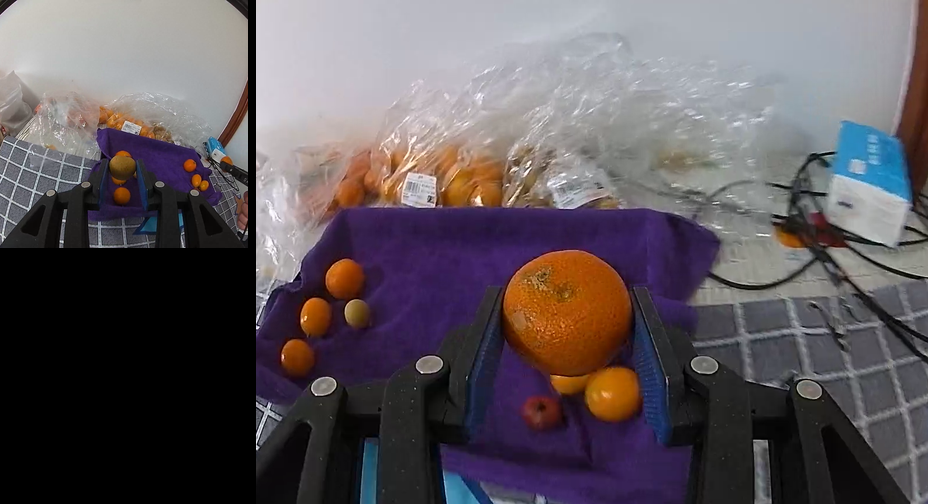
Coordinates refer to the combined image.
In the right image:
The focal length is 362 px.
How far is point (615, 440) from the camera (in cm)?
17.8
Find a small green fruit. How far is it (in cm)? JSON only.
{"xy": [356, 312], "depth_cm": 25.5}
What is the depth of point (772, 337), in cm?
21.0
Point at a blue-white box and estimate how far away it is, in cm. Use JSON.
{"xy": [866, 190], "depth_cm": 24.3}
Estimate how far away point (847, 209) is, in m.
0.265
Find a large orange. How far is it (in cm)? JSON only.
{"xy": [567, 319], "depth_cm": 9.7}
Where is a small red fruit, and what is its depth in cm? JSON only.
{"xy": [541, 411], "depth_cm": 18.5}
